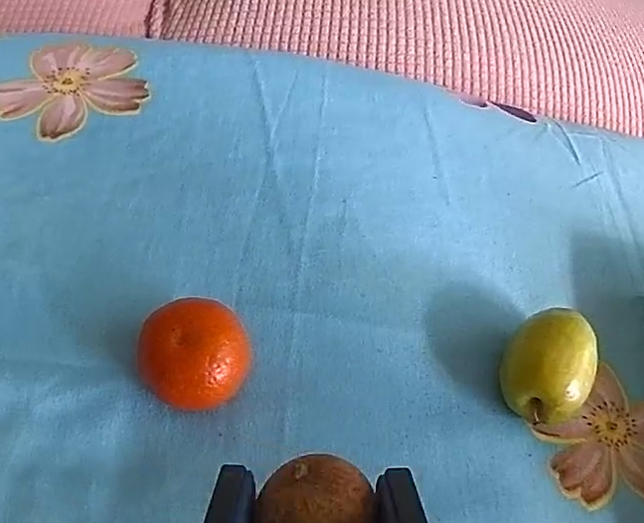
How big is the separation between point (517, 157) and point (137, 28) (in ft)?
0.942

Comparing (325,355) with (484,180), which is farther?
(484,180)

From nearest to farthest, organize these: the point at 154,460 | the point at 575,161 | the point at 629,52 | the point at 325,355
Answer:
the point at 154,460 → the point at 325,355 → the point at 575,161 → the point at 629,52

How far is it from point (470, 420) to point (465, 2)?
0.349 m

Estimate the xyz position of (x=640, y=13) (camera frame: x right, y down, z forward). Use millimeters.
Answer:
(320, -258, 523)

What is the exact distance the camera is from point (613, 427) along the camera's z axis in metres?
0.236

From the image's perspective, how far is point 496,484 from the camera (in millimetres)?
209

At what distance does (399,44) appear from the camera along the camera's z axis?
16.28 inches

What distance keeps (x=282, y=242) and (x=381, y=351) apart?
6.4cm

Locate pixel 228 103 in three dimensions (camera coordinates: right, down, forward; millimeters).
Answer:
(-49, -83, 311)

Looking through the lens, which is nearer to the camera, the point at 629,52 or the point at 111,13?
the point at 111,13

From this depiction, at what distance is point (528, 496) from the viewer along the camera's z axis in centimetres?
20.8

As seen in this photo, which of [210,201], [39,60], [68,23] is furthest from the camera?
[68,23]

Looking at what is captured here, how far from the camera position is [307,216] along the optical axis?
273mm

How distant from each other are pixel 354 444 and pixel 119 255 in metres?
0.121

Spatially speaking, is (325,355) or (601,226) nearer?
(325,355)

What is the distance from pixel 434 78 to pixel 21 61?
0.888 ft

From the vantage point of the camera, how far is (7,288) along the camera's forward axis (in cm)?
22.0

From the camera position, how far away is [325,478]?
0.366 feet

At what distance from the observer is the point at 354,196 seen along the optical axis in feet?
0.937

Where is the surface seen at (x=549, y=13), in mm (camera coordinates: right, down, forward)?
(193, -215, 467)

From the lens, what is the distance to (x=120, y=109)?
298 millimetres

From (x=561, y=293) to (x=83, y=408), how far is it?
0.216 metres
